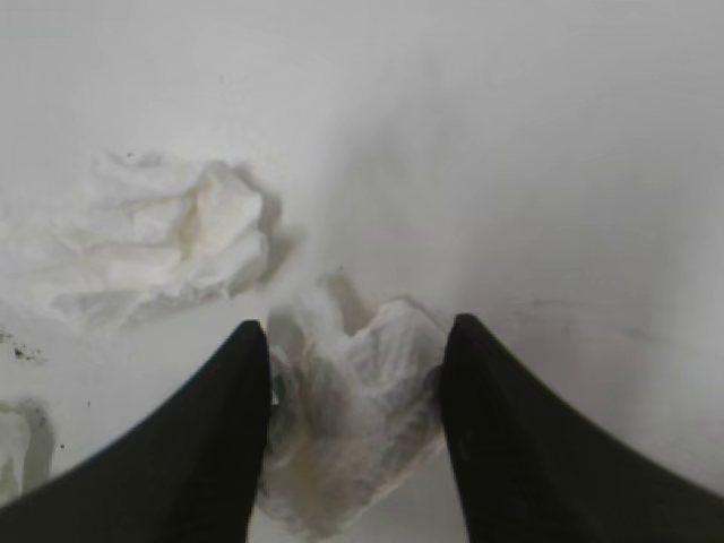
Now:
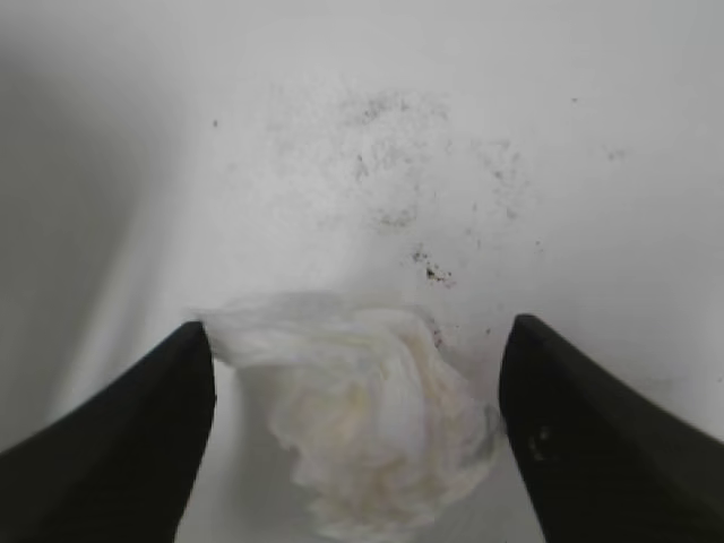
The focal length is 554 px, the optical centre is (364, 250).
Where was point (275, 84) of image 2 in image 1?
out of view
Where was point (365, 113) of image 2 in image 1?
out of view
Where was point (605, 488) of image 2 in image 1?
on the gripper
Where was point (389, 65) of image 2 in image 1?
out of view
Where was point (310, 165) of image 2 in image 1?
out of view
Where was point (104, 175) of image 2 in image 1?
out of view
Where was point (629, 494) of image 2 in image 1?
on the gripper
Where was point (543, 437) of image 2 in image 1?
on the gripper
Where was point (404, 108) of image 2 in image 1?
out of view
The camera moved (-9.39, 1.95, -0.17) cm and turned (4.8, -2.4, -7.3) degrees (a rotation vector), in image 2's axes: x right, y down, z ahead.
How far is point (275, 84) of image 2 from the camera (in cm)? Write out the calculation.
In image 1: out of view, so can't triangulate
Estimated depth ≈ 14.1 cm
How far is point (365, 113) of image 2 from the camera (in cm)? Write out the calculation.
In image 1: out of view, so can't triangulate
Estimated depth ≈ 13.9 cm
